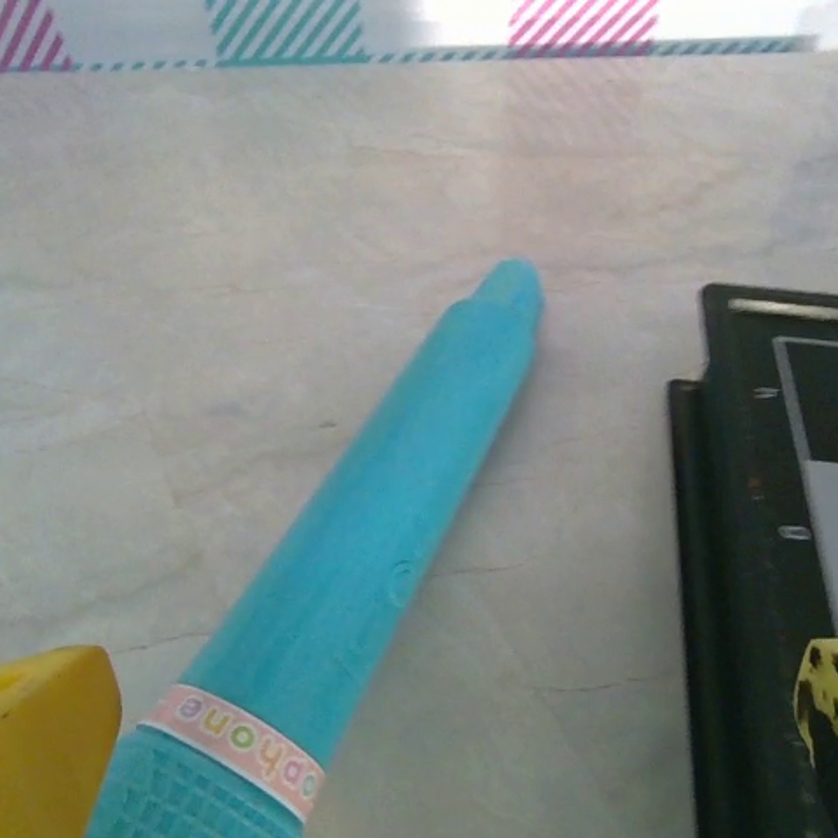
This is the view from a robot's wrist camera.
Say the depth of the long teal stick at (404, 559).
157 millimeters
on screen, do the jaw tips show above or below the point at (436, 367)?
below
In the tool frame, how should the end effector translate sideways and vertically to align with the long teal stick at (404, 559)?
left: 11 millimeters; down: 25 millimeters
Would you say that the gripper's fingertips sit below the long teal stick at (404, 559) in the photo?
yes
